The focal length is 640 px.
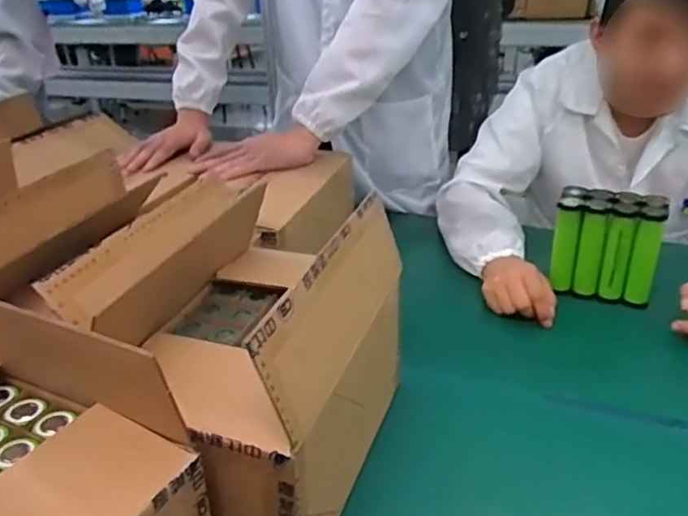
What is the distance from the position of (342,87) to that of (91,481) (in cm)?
65.9

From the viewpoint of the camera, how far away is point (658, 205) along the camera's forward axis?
846 millimetres

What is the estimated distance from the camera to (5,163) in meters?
0.857

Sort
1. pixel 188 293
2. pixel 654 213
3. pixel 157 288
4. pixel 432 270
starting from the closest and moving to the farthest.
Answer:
pixel 157 288 → pixel 188 293 → pixel 654 213 → pixel 432 270

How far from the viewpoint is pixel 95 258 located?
583 millimetres

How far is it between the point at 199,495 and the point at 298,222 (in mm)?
438

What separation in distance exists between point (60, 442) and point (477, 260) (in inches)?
25.17

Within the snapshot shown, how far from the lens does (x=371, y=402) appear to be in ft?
2.125

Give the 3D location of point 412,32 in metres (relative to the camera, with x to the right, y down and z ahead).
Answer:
(0.106, -0.350, 1.000)

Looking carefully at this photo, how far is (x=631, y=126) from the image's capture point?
108.3cm

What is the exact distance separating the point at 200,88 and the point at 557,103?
0.604 m

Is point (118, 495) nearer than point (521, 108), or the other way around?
point (118, 495)

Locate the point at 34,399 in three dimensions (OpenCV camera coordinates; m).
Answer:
(-0.257, 0.118, 0.522)

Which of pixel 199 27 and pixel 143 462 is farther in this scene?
pixel 199 27

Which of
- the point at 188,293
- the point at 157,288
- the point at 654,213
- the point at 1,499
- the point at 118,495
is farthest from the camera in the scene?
the point at 654,213

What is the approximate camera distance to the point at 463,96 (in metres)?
1.726

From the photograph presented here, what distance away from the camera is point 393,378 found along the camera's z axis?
2.335ft

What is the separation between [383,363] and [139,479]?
0.277m

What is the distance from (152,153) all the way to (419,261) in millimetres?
454

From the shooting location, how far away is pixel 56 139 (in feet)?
3.347

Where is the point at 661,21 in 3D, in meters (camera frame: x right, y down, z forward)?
(0.439, -0.326, 0.892)

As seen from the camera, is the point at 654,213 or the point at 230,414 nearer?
the point at 230,414

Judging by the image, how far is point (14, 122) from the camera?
114.7 centimetres
